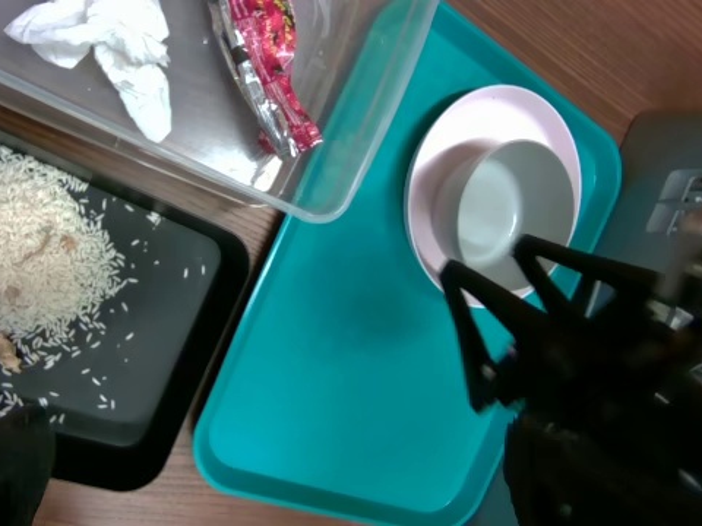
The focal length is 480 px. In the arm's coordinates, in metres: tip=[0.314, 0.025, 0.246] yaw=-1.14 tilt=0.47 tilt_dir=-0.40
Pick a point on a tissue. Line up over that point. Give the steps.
Tissue: pixel (63, 27)
Going straight down, the gripper lands at: (152, 263)
Error right in the picture ≈ -0.047 m
Error up in the picture ≈ 0.136 m
Picture right, in the arm's axes = (cos(yaw), sin(yaw)) = (cos(-1.14), sin(-1.14)) = (0.418, -0.909)
Picture up, in the arm's axes = (-sin(yaw), cos(yaw)) = (0.909, 0.418)
Move = error right × picture right + error up × picture up = -0.047 × (0.418, -0.909) + 0.136 × (0.909, 0.418) = (0.104, 0.100) m
Goal = tip + move = (0.314, 0.025) + (0.104, 0.100) = (0.418, 0.125) m
Distance to move = √(0.104² + 0.100²) = 0.144 m
Lined up already (within 0.02 m)? 0.144 ≥ 0.02, so no
